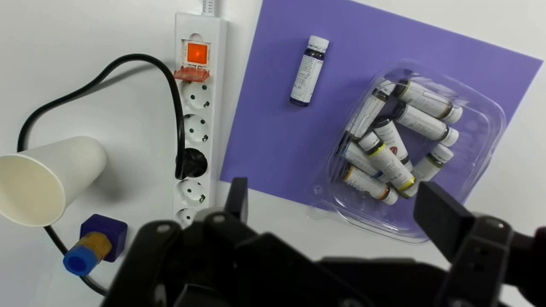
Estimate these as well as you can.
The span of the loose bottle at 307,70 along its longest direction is 8 cm.
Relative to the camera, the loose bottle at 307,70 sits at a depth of 35 cm.
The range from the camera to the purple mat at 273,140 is 41 cm.
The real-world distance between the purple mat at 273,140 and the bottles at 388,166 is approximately 15 cm.
